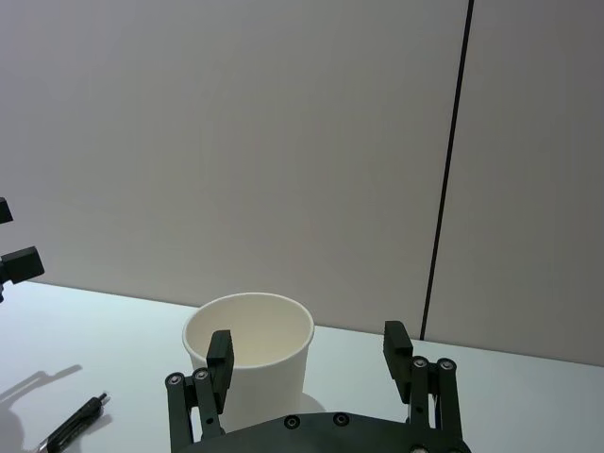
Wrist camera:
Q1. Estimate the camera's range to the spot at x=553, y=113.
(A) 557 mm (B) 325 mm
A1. B

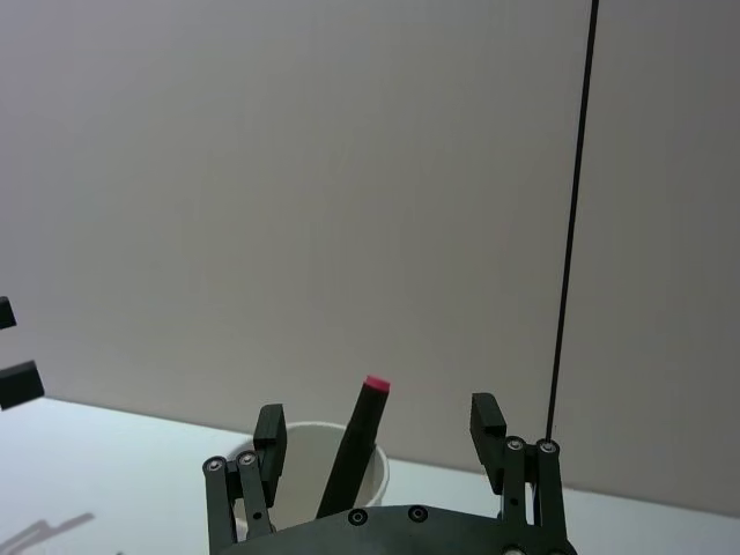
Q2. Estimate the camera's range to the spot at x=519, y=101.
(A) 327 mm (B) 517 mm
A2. A

